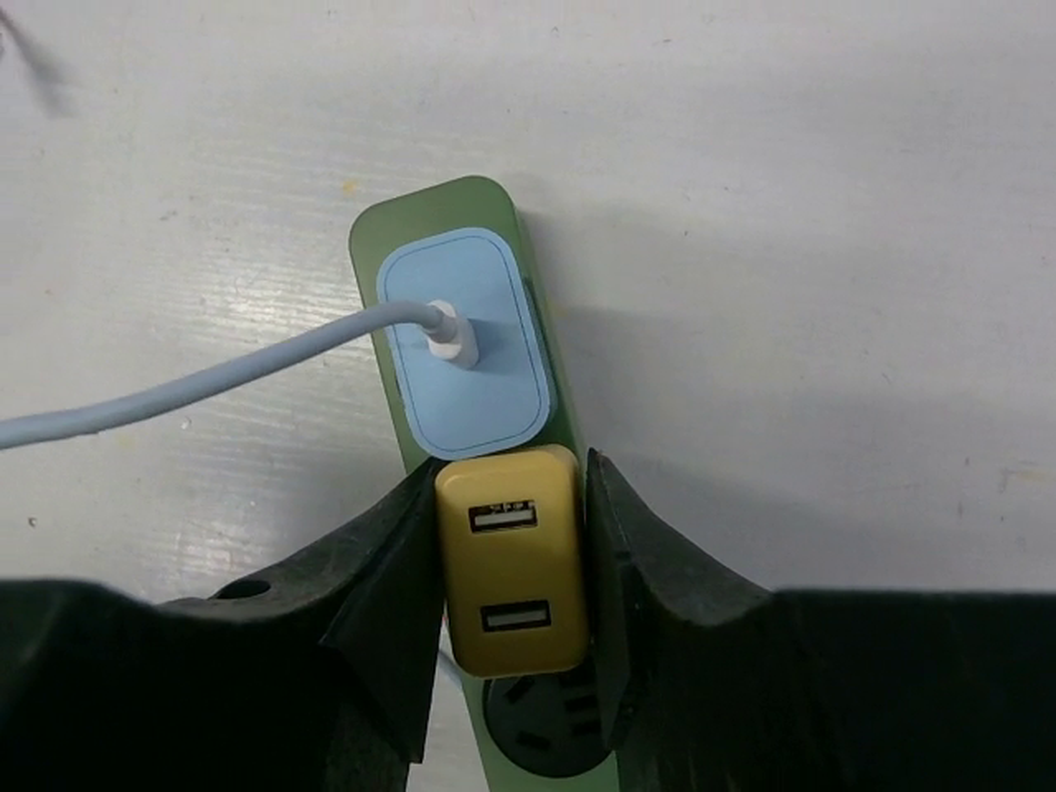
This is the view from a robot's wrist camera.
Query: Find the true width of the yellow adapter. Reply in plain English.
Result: Looks like 0.9 inches.
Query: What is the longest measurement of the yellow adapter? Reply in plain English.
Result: It's about 1.6 inches long.
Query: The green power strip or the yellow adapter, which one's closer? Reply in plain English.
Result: It's the yellow adapter.
